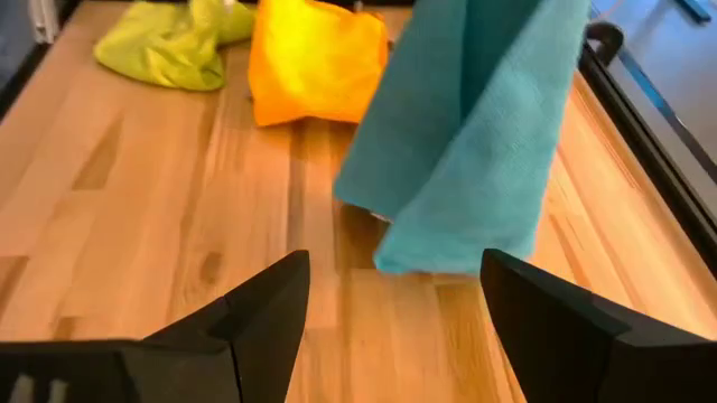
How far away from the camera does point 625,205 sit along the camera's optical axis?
0.391m

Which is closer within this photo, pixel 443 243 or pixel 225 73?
pixel 443 243

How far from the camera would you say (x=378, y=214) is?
30.1cm

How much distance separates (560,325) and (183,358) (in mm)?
65

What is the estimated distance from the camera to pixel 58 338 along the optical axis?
0.278m

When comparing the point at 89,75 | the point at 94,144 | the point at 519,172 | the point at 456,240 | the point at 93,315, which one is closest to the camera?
the point at 519,172

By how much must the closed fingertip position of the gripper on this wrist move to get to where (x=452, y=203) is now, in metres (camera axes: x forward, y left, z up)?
(0.124, -0.045, 0.018)

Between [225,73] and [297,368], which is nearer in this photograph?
[297,368]

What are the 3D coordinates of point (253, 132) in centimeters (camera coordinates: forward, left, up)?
(41.0, 12.6, 7.9)

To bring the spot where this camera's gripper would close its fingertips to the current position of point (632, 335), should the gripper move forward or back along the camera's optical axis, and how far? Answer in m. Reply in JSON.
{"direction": "back", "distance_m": 0.052}

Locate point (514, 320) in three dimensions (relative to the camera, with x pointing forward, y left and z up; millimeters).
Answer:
(85, -35, -28)

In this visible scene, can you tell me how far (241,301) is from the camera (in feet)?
0.233

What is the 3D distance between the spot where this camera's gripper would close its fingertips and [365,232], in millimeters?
241

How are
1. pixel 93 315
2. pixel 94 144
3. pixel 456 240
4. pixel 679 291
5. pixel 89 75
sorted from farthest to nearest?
pixel 89 75, pixel 94 144, pixel 679 291, pixel 93 315, pixel 456 240

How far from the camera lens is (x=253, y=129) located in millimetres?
412

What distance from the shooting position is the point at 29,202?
0.341 meters

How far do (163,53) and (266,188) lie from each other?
231 millimetres

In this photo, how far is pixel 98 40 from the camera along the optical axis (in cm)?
47.9

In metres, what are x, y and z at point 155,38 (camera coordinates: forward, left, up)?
(0.449, 0.263, 0.205)

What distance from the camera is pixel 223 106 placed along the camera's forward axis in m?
0.429

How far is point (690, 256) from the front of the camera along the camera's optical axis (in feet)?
1.182

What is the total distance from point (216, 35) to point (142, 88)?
11.6 centimetres

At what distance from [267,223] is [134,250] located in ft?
0.386

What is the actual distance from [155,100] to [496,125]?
1.324 feet

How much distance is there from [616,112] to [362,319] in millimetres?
423

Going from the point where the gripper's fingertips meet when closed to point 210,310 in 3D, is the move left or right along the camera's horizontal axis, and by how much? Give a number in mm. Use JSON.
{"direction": "left", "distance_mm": 40}
